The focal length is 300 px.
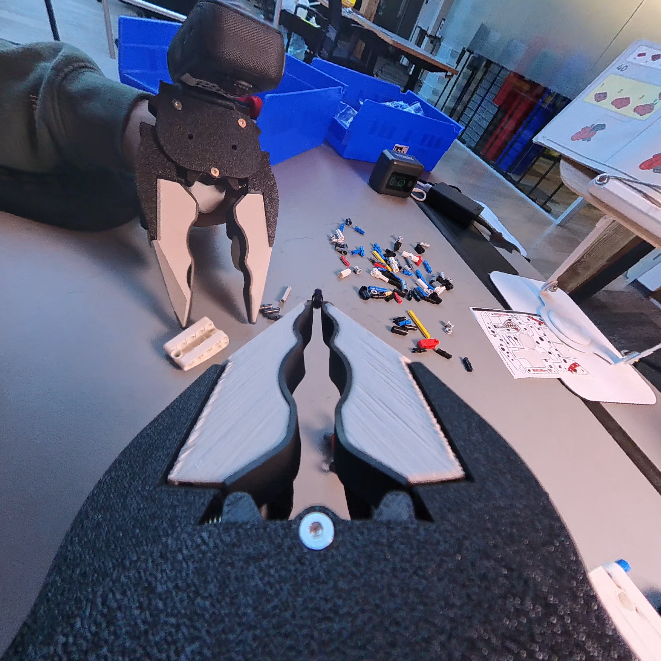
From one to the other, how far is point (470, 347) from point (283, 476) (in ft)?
1.07

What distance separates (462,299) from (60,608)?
434mm

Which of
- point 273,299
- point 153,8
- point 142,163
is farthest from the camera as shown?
point 153,8

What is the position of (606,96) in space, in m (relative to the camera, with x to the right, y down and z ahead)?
(0.323, -0.274, 0.374)

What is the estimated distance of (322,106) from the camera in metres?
0.50

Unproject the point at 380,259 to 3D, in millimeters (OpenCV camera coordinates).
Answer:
(65, -93, 401)

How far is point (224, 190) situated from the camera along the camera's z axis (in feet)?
0.79

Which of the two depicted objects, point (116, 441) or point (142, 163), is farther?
point (142, 163)

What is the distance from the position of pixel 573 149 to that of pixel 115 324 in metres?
0.53

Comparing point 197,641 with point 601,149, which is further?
point 601,149

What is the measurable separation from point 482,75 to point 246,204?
6059 mm

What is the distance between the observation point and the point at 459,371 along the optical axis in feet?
1.04

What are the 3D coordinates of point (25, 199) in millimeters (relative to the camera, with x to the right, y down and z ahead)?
(-257, -110, 248)

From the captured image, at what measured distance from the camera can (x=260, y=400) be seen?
0.268 ft

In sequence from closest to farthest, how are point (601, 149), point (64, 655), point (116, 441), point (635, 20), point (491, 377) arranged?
point (64, 655) < point (116, 441) < point (491, 377) < point (601, 149) < point (635, 20)

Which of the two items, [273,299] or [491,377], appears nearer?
[273,299]

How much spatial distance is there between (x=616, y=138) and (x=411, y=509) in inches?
19.24

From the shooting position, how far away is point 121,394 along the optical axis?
0.19m

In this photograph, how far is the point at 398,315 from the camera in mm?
342

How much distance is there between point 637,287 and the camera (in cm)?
298.8

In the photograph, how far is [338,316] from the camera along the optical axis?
0.399ft

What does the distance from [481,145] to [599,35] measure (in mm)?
1441

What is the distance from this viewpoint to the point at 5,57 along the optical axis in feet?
0.75
